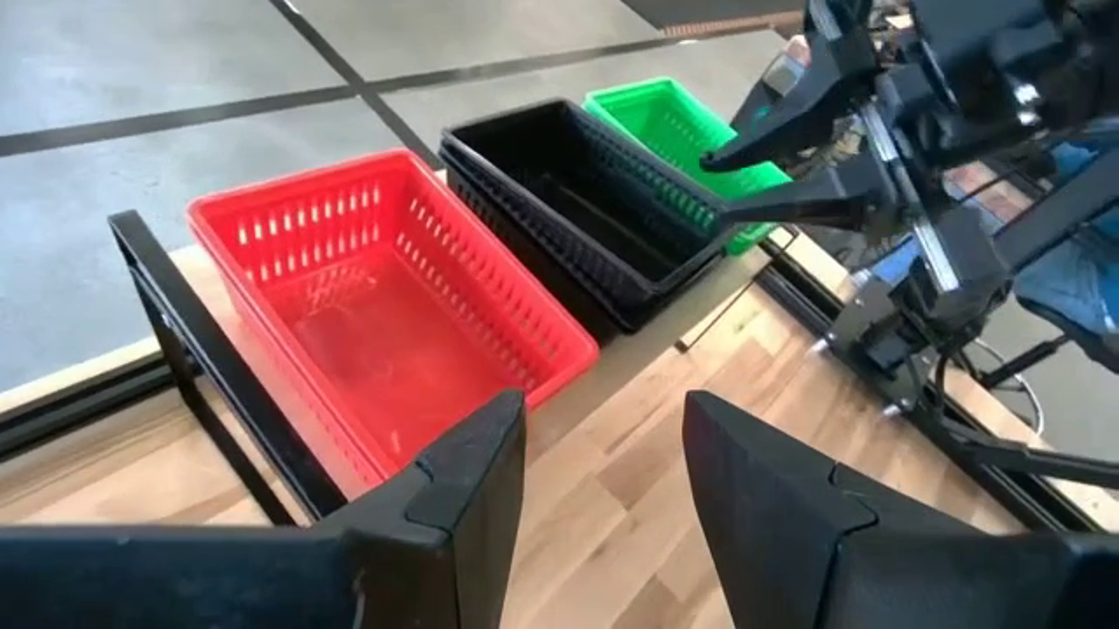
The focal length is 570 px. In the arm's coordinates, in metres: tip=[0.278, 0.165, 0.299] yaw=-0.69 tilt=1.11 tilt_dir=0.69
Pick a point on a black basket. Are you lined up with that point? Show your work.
Black basket: at (604, 203)
Going straight down, the gripper lands: below the image
Error right in the image ≈ 0.074 m
Error up in the image ≈ 0.284 m
Image right, in the arm's axes = (cos(yaw), sin(yaw)) = (cos(-0.69), sin(-0.69)) = (0.771, -0.637)
Image up, in the arm's axes = (-sin(yaw), cos(yaw)) = (0.637, 0.771)
Move = error right × image right + error up × image up = 0.074 × (0.771, -0.637) + 0.284 × (0.637, 0.771) = (0.238, 0.172) m
Target = tip + move = (0.278, 0.165) + (0.238, 0.172) = (0.516, 0.337) m
Distance to move = √(0.238² + 0.172²) = 0.294 m
Lined up (within 0.02 m)? 0.294 ≥ 0.02, so no
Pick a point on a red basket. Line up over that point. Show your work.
Red basket: at (406, 322)
Going straight down, the gripper lands: below the image
Error right in the image ≈ -0.041 m
Error up in the image ≈ 0.146 m
Image right, in the arm's axes = (cos(yaw), sin(yaw)) = (cos(-0.69), sin(-0.69)) = (0.771, -0.637)
Image up, in the arm's axes = (-sin(yaw), cos(yaw)) = (0.637, 0.771)
Move = error right × image right + error up × image up = -0.041 × (0.771, -0.637) + 0.146 × (0.637, 0.771) = (0.061, 0.139) m
Target = tip + move = (0.278, 0.165) + (0.061, 0.139) = (0.339, 0.304) m
Distance to move = √(0.061² + 0.139²) = 0.152 m
Lined up already (within 0.02 m)? 0.152 ≥ 0.02, so no
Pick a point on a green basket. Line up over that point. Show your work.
Green basket: at (651, 107)
Going straight down, the gripper lands: below the image
Error right in the image ≈ 0.108 m
Error up in the image ≈ 0.390 m
Image right, in the arm's axes = (cos(yaw), sin(yaw)) = (cos(-0.69), sin(-0.69)) = (0.771, -0.637)
Image up, in the arm's axes = (-sin(yaw), cos(yaw)) = (0.637, 0.771)
Move = error right × image right + error up × image up = 0.108 × (0.771, -0.637) + 0.390 × (0.637, 0.771) = (0.332, 0.232) m
Target = tip + move = (0.278, 0.165) + (0.332, 0.232) = (0.610, 0.397) m
Distance to move = √(0.332² + 0.232²) = 0.405 m
Lined up already (within 0.02 m)? 0.405 ≥ 0.02, so no
